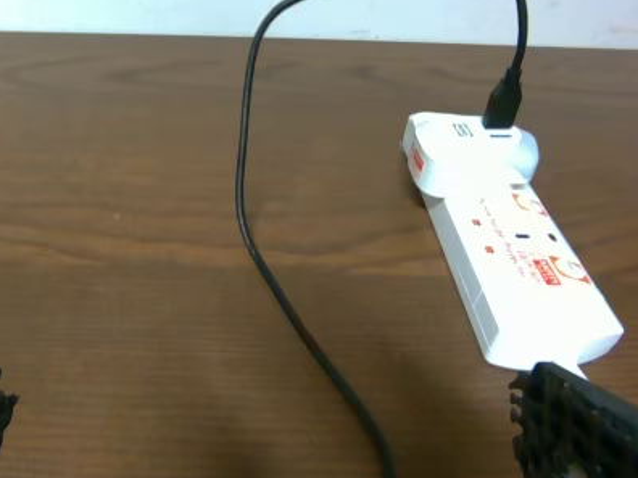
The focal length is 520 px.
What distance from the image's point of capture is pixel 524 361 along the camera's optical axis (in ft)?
0.848

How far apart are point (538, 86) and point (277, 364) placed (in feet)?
1.266

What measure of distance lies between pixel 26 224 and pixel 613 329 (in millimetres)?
320

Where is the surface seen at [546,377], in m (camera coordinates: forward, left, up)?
(0.090, -0.036, -0.022)

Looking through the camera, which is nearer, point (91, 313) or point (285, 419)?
point (285, 419)

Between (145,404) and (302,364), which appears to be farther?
(302,364)

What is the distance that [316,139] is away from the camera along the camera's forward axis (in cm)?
40.4

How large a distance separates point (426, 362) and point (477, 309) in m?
0.039

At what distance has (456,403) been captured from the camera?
245mm

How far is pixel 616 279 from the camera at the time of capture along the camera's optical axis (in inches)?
12.53

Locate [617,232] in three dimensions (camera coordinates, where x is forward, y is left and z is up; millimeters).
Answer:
(350, -184, 4)

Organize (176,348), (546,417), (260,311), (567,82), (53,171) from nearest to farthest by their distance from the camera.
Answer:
(546,417) → (176,348) → (260,311) → (53,171) → (567,82)

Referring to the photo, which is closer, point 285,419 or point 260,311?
point 285,419

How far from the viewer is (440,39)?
0.580 m

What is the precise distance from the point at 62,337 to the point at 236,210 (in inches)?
5.19

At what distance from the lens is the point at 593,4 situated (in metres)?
0.573

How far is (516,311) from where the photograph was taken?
0.255 meters

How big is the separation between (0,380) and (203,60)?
0.367 metres

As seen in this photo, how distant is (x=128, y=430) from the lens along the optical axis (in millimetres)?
216

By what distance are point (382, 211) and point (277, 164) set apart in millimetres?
84

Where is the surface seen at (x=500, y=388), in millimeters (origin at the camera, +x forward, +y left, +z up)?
(253, -82, -69)

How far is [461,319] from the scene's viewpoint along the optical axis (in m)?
0.282

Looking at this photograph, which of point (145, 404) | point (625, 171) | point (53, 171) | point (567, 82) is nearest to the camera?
point (145, 404)
